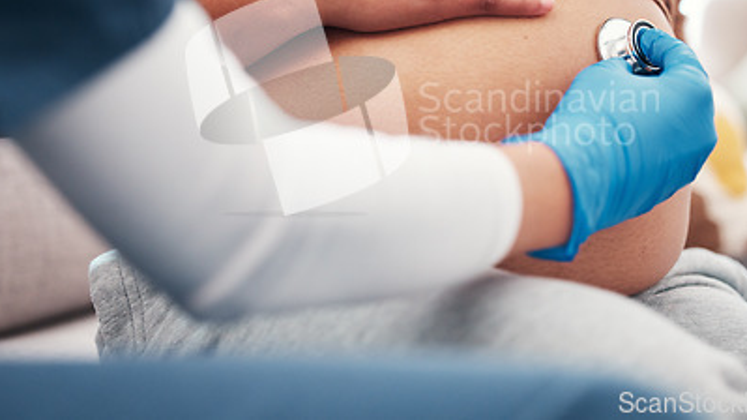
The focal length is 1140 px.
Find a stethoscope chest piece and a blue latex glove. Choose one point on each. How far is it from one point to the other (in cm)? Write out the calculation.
Stethoscope chest piece: at (626, 44), depth ≈ 77.9 cm
Blue latex glove: at (629, 137), depth ≈ 66.0 cm
Offset across the image ≈ 6.3 cm
Depth offset = 77.9 - 66.0 = 11.9 cm
Distance = sqrt(offset across the image^2 + depth offset^2) = sqrt(6.3^2 + 11.9^2) = 13.5 cm
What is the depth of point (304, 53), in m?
0.768
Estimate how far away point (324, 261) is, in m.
0.550
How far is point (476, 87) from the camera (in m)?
0.740
